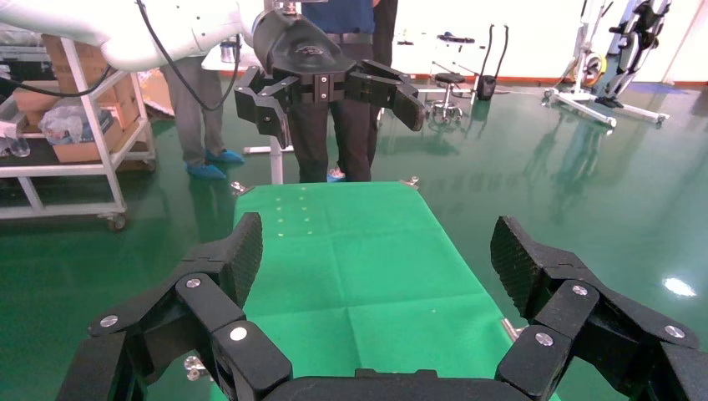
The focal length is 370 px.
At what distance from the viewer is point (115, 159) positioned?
1.563 m

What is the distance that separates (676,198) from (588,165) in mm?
511

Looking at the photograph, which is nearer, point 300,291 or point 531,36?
point 300,291

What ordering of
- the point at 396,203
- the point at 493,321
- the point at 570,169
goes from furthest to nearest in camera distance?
1. the point at 570,169
2. the point at 396,203
3. the point at 493,321

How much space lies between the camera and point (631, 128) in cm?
303.4

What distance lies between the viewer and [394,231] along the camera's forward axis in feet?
3.165

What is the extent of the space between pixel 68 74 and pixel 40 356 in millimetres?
1118

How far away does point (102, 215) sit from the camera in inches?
63.25

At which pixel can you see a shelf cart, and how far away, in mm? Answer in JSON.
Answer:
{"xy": [71, 170], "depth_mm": 1465}

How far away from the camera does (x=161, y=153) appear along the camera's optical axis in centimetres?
225.0

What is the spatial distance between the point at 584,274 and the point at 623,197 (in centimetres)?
254.9

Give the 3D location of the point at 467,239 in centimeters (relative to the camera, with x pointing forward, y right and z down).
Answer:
(180.7, 55.4, 17.3)

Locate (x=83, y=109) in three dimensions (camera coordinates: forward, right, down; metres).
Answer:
(1.466, -1.108, -0.385)

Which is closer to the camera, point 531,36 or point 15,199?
point 15,199

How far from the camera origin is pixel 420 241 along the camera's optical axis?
0.934m

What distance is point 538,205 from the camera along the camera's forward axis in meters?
2.061

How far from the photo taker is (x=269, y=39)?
1.122 ft

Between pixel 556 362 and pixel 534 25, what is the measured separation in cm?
436.3
